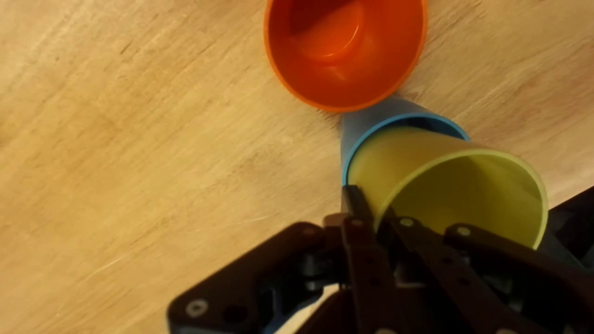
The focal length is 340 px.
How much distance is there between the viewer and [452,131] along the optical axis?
7.92 inches

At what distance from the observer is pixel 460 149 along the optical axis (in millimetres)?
140

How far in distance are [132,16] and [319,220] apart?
0.217 m

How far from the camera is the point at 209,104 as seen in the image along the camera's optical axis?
25.7cm

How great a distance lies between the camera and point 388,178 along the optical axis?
0.147 meters

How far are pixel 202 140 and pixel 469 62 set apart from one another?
0.213 m

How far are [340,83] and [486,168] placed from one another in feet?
0.319

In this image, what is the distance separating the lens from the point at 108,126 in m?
0.261

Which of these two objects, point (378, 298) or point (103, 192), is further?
point (103, 192)

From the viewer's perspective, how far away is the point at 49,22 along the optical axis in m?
0.225

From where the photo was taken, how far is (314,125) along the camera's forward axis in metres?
0.270

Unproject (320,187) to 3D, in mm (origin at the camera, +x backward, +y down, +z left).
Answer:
(-298, 16, -20)

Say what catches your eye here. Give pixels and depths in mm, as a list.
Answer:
- blue cup (371, 120): 197 mm
- yellow cup (464, 192): 196 mm

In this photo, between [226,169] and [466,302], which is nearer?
[466,302]

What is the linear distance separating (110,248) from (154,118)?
14.1cm

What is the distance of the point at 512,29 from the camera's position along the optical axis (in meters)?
0.245

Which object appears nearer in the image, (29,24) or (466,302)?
(466,302)

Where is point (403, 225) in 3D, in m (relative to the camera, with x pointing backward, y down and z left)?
(-0.128, 0.021, -0.040)
